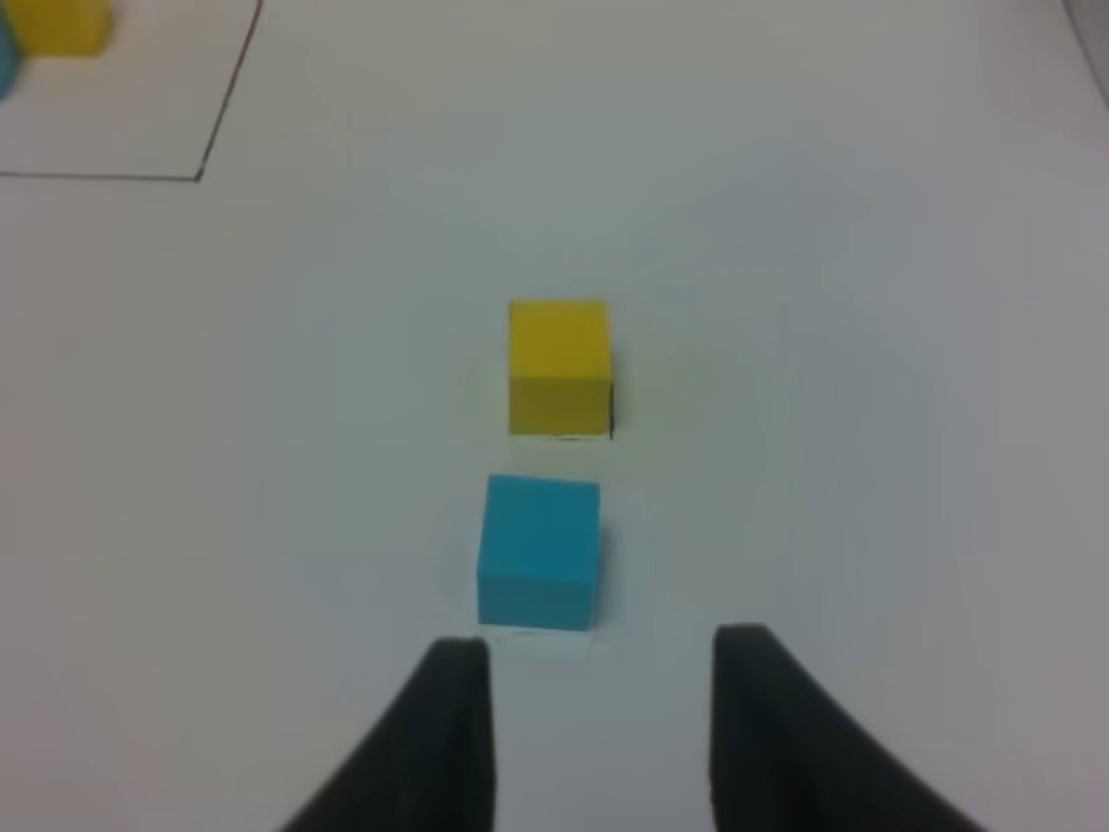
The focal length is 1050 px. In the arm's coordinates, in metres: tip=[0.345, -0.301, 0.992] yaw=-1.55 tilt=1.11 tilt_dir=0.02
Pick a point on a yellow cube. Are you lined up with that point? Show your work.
Yellow cube: at (558, 368)
Spot straight below the gripper: below the image
Gap right in the image ≈ 0.008 m
Gap up in the image ≈ 0.229 m
Image right, in the arm's axes = (cos(yaw), sin(yaw)) = (cos(-1.55), sin(-1.55)) = (0.021, -1.000)
Image up, in the arm's axes = (-sin(yaw), cos(yaw)) = (1.000, 0.021)
Move = gap right × image right + gap up × image up = 0.008 × (0.021, -1.000) + 0.229 × (1.000, 0.021) = (0.229, -0.003) m
New position = tip + move = (0.345, -0.301) + (0.229, -0.003) = (0.574, -0.304) m
Length of the move = √(0.229² + (-0.003)²) = 0.229 m
Lined up (within 0.02 m)? 0.229 ≥ 0.02, so no
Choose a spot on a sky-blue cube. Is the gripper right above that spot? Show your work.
Sky-blue cube: at (539, 550)
Spot straight below the gripper: below the image
Gap right in the image ≈ 0.000 m
Gap up in the image ≈ 0.149 m
Image right, in the arm's axes = (cos(yaw), sin(yaw)) = (cos(-1.55), sin(-1.55)) = (0.021, -1.000)
Image up, in the arm's axes = (-sin(yaw), cos(yaw)) = (1.000, 0.021)
Move = gap right × image right + gap up × image up = 0.000 × (0.021, -1.000) + 0.149 × (1.000, 0.021) = (0.149, 0.003) m
New position = tip + move = (0.345, -0.301) + (0.149, 0.003) = (0.494, -0.298) m
Length of the move = √(0.149² + 0.003²) = 0.149 m
Lined up (within 0.02 m)? 0.149 ≥ 0.02, so no
